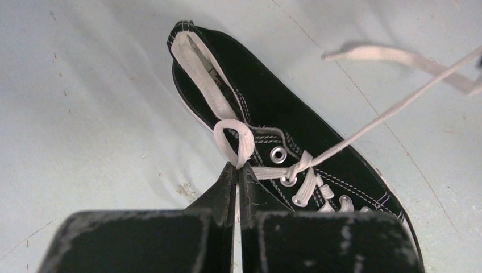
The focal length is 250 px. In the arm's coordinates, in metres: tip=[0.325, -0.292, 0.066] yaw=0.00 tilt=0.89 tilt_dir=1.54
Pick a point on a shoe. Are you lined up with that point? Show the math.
Shoe: pixel (265, 125)
Going straight down, the gripper lands at: (237, 158)
Gap right in the image ~ 0.018 m
Gap up in the image ~ 0.025 m
Image right, in the arm's axes = (cos(yaw), sin(yaw)) = (cos(0.00), sin(0.00)) = (1.000, 0.000)
Image up, in the arm's axes = (-sin(yaw), cos(yaw)) = (0.000, 1.000)
Move = gap right * image right + gap up * image up = 0.018 * (1.000, 0.000) + 0.025 * (0.000, 1.000) = (0.018, 0.025) m
New position = tip + move = (0.325, -0.292) + (0.018, 0.025) = (0.343, -0.267) m
Length of the move = sqrt(0.018**2 + 0.025**2) = 0.031 m
Lined up (within 0.02 m)? 0.031 >= 0.02, so no
